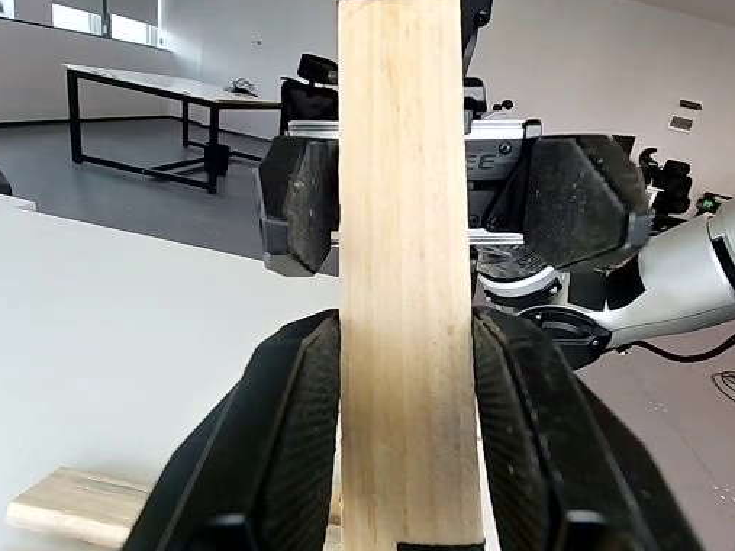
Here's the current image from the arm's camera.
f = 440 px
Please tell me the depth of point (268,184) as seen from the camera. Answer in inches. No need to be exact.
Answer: 4
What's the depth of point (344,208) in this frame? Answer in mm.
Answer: 98
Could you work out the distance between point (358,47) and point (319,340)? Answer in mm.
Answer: 67
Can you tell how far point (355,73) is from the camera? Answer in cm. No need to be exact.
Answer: 10
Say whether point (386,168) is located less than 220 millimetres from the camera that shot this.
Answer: yes
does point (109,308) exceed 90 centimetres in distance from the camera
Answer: no
